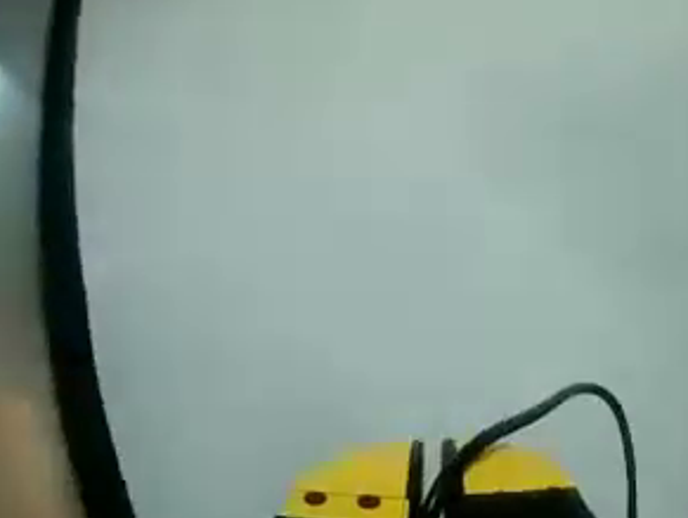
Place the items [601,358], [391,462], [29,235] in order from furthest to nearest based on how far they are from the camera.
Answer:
[29,235] > [601,358] > [391,462]

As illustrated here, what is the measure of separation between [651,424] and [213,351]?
617 mm

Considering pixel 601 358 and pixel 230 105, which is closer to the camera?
pixel 601 358

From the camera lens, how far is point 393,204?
0.70 meters

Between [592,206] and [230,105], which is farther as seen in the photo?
[230,105]

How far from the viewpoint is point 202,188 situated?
0.74 metres

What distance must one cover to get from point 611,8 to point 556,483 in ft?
3.06

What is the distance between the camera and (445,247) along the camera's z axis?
67.4 cm

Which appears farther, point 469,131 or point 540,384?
point 469,131

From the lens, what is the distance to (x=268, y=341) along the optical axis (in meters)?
0.67

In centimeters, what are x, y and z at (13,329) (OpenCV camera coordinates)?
(-48.8, 11.1, 61.1)

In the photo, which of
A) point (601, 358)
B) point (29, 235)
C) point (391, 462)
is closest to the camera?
point (391, 462)

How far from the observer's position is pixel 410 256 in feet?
2.22

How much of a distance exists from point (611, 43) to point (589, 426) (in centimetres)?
63.2

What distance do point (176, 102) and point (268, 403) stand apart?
19.94 inches

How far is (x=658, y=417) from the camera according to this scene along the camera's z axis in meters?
0.57

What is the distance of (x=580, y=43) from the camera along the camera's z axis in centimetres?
72.5

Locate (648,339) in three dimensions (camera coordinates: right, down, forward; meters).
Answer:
(0.420, 0.122, 0.602)

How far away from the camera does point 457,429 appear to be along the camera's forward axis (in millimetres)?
613

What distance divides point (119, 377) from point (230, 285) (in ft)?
0.75

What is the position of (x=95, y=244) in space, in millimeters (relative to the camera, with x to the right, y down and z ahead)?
(-406, -15, 744)

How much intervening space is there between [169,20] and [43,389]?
68.6 centimetres

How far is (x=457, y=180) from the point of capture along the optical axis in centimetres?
69.5
